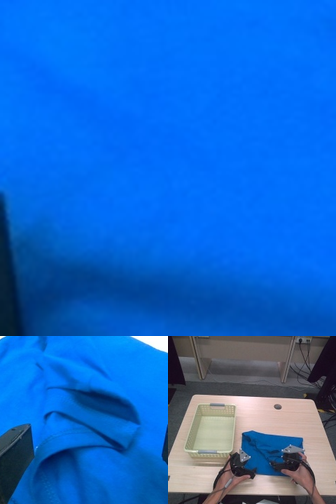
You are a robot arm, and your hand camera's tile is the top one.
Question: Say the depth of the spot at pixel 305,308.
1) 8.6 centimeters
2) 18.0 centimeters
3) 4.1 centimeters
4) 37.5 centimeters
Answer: 1

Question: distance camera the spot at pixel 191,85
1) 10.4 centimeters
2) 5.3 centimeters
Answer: 1

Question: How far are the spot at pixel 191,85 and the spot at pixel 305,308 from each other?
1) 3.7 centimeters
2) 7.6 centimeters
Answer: 1

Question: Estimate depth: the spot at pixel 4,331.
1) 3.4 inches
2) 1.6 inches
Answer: 1

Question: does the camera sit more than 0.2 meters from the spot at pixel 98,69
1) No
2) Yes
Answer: 1

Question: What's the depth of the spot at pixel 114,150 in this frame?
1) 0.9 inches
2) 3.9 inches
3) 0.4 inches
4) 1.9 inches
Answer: 2

